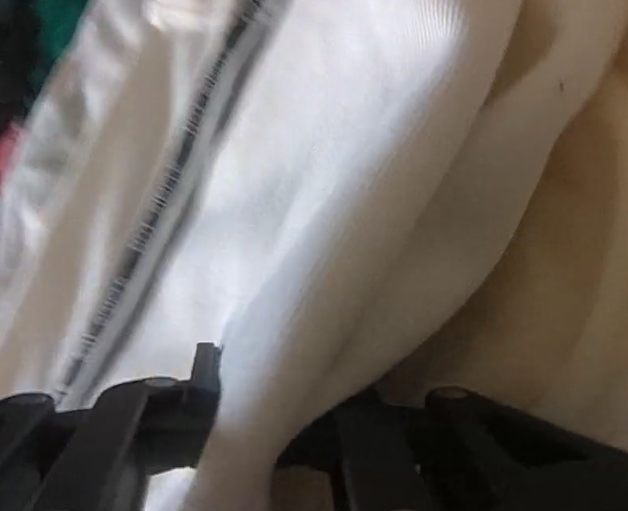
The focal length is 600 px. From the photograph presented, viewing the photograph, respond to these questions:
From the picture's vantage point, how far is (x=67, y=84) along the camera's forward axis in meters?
0.403

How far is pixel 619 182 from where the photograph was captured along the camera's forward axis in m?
0.111

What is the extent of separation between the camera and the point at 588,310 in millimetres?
109

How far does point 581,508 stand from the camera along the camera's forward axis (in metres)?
0.060

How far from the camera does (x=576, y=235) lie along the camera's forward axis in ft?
0.380

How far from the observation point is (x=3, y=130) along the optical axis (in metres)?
1.014

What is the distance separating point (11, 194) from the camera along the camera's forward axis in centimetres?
40.0
